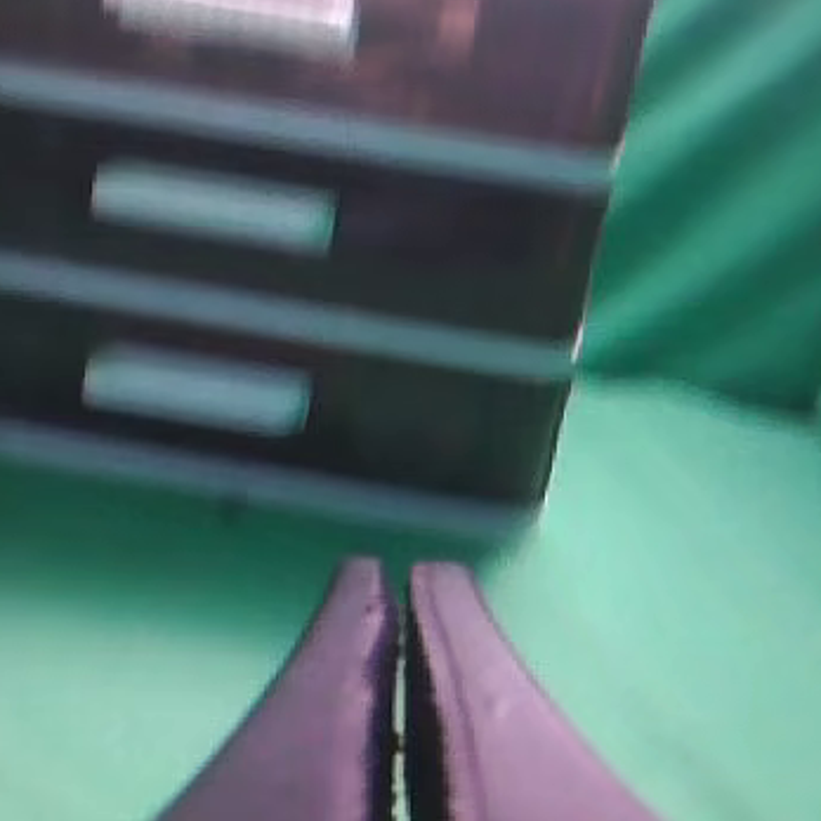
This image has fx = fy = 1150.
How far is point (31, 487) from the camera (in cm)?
55.2
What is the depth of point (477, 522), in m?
0.551
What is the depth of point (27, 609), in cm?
46.7
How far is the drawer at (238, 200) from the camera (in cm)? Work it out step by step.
Actual size ≈ 6.3 cm
Edge pixels: (226, 282), (247, 144)
Size in pixels = √((247 - 226)² + (282 - 144)²) = 140 px
Depth = focal length × actual size / size in pixels = 1150 × 6.3 / 140 = 51.8 cm
